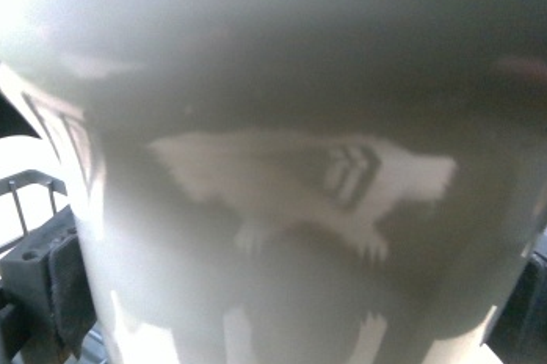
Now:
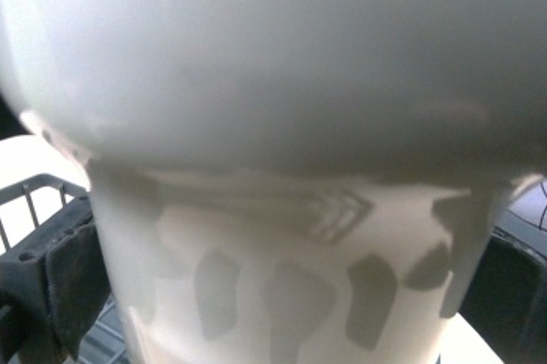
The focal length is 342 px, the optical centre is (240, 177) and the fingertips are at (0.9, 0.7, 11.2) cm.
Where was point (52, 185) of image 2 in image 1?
[40, 182]
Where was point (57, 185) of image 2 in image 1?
[45, 182]
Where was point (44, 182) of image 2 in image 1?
[32, 179]
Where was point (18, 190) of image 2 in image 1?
[3, 186]
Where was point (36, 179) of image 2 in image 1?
[24, 175]
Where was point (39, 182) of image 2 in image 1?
[28, 179]
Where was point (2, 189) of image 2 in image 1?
out of view
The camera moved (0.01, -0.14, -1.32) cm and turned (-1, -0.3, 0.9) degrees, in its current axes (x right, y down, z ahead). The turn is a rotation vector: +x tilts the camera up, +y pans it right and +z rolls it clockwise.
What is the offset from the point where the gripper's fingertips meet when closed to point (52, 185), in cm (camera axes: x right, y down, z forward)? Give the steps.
Same point in image 1: (40, 182)
Lens distortion: small, but the parallax is too slight for a reliable depth
Depth by eye ≈ 21.7 cm
Right of the camera = (x - centre x) · depth / focal length = (52 - 240) · 21.7 / 342 = -11.9 cm
Down from the camera = (y - centre y) · depth / focal length = (185 - 177) · 21.7 / 342 = 0.5 cm
From the fingertips = (right, down, depth) - fingertips = (-11.9, 0.5, 21.7) - (0.9, 0.7, 11.2) = (-12.8, -0.2, 10.5) cm
Is that point where the fingertips would close? no
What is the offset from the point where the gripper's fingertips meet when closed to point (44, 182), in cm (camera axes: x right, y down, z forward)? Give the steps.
Same point in image 1: (32, 179)
Lens distortion: small, but the parallax is too slight for a reliable depth
Depth by eye ≈ 22.0 cm
Right of the camera = (x - centre x) · depth / focal length = (44 - 240) · 22.0 / 342 = -12.6 cm
Down from the camera = (y - centre y) · depth / focal length = (182 - 177) · 22.0 / 342 = 0.3 cm
From the fingertips = (right, down, depth) - fingertips = (-12.6, 0.3, 22.0) - (0.9, 0.7, 11.2) = (-13.5, -0.4, 10.8) cm
Is that point where the fingertips would close? no
